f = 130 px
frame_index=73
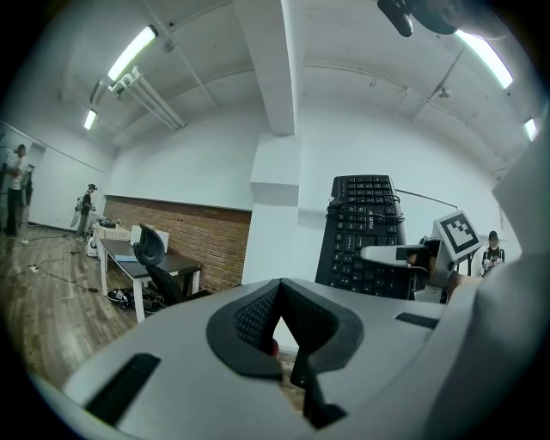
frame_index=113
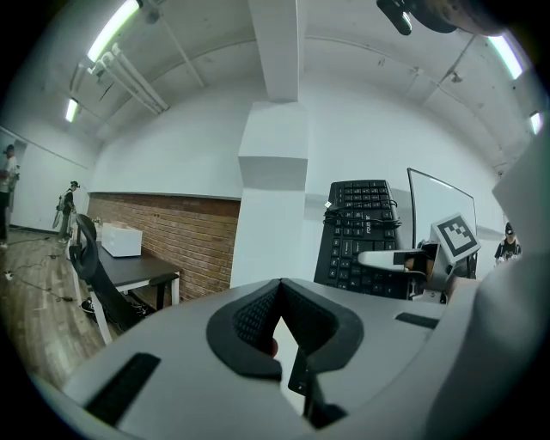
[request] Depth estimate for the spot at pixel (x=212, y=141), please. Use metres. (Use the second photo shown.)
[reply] 1.04
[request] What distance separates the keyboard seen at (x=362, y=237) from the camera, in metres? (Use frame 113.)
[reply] 0.22
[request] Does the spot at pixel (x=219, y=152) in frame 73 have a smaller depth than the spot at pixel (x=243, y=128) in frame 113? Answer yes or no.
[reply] No
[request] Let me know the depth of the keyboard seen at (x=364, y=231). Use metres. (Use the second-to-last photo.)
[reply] 0.22
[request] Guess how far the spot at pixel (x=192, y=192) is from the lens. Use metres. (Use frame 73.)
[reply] 1.43
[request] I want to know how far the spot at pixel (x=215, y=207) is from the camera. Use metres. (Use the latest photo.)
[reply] 1.08
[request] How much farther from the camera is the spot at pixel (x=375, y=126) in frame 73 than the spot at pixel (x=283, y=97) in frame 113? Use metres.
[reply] 0.46
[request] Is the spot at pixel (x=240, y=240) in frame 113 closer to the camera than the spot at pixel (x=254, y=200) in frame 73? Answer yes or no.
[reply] Yes
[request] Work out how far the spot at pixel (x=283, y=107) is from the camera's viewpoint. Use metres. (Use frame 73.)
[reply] 0.82
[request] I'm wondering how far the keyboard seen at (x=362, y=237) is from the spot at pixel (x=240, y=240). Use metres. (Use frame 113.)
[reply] 0.73
